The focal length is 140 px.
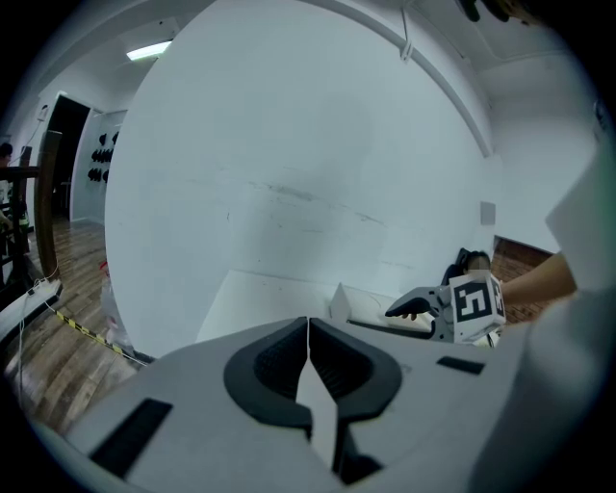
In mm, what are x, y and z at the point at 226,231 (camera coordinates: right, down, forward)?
(-258, -47, 424)

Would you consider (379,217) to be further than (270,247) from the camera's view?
Yes

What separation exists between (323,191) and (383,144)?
0.319 m

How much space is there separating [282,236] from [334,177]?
263mm

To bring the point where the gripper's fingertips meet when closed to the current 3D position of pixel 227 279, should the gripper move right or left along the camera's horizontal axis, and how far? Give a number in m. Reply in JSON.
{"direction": "left", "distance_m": 0.247}

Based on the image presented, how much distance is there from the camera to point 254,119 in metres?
0.347

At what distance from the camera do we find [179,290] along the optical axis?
0.427m

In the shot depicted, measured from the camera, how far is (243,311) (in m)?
0.301

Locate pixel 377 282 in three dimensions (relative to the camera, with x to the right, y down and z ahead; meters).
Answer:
(0.329, 0.172, 0.640)

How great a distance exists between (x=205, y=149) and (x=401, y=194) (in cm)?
74.1

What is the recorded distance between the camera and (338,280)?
1.892 ft

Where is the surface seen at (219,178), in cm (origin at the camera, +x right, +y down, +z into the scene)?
(-26.5, -20.4, 37.6)

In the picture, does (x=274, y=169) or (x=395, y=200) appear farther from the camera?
(x=395, y=200)

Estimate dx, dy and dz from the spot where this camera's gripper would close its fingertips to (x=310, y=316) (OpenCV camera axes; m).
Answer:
(-0.002, 0.127, 0.244)

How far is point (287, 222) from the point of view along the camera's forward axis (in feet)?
1.523

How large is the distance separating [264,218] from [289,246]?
124 millimetres

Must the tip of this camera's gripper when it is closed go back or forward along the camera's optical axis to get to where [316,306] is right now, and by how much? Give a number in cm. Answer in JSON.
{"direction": "forward", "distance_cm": 29.3}

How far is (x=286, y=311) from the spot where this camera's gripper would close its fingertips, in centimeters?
26.9

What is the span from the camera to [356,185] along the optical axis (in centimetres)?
48.2

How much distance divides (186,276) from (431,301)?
2.230ft

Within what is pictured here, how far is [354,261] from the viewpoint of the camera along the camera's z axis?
22.44 inches

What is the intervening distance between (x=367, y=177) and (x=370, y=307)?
43.7 centimetres

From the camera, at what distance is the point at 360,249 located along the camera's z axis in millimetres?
561

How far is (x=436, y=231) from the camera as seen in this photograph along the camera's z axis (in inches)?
26.29
